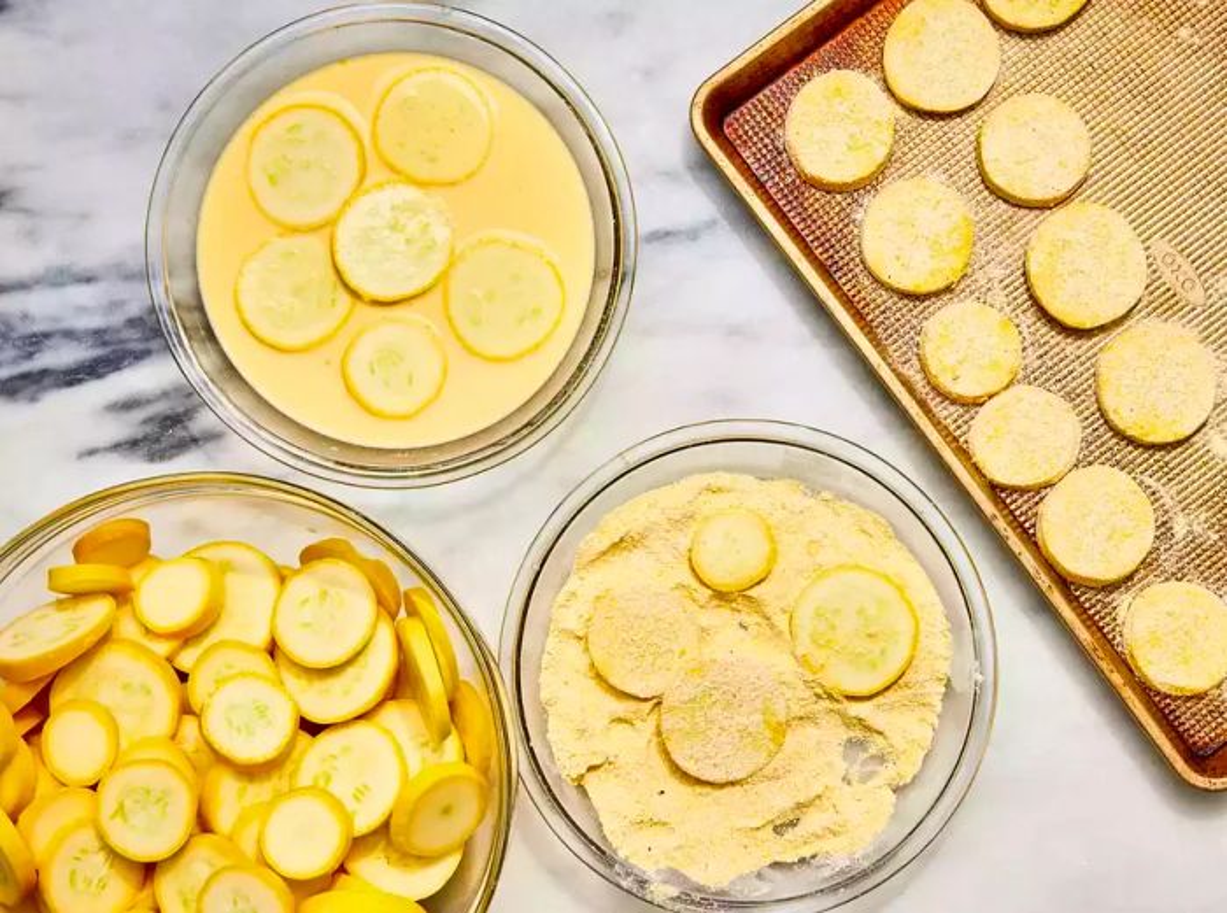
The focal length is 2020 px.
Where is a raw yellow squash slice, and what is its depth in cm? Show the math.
Position in the image: (237, 600)
Edge pixels: (188, 672), (255, 549)
Apparent size = sqrt((255 - 188)**2 + (672 - 549)**2) = 140 px
Actual size ~ 6.0 cm
Distance from the camera = focal length * actual size / apparent size = 2020 * 6.0 / 140 = 86.6 cm
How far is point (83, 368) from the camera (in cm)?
92.2
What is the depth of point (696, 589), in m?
0.900
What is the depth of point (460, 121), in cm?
90.3
